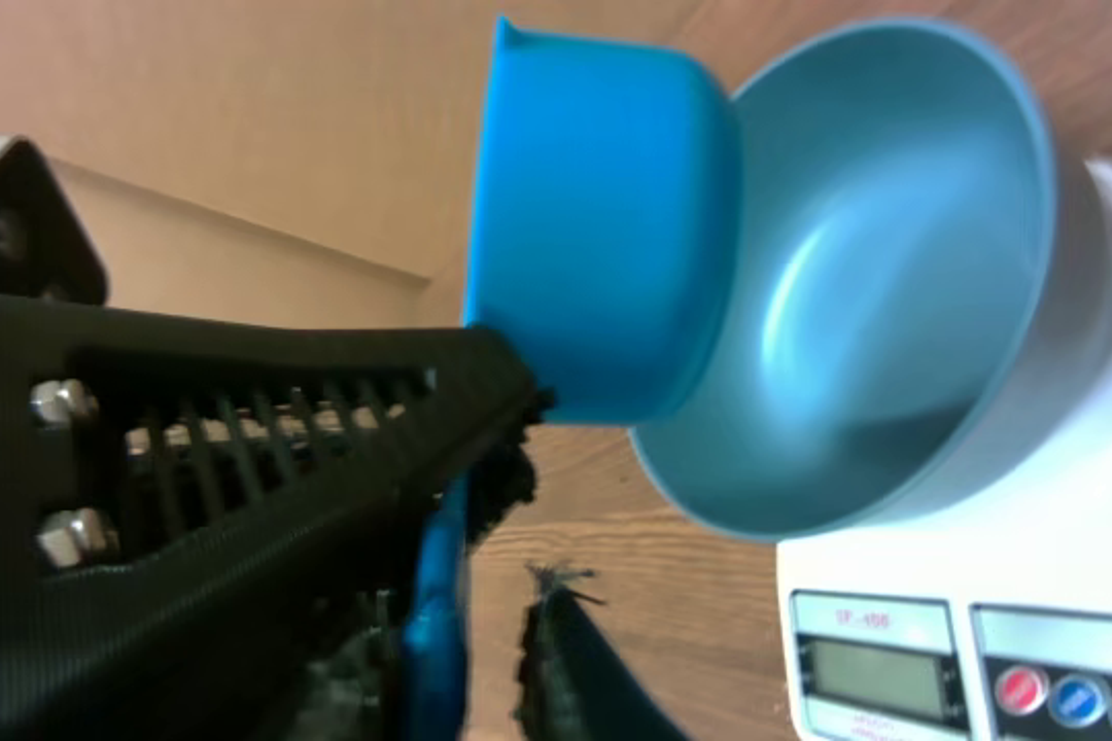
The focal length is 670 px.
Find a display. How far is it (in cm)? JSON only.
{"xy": [884, 678], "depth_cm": 23.8}
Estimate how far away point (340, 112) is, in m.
0.635
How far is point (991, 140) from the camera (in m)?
0.207
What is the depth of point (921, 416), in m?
0.231
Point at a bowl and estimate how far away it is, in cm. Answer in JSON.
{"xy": [604, 229], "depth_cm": 10.3}
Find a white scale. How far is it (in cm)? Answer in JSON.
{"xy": [966, 610], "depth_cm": 21.6}
